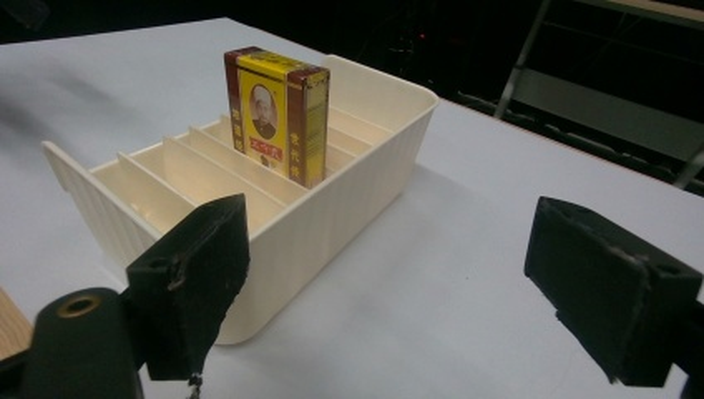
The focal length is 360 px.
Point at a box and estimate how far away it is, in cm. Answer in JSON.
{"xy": [278, 85], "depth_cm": 20.8}
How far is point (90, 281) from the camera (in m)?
0.22
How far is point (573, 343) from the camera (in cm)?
23.5
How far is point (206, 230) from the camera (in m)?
0.07
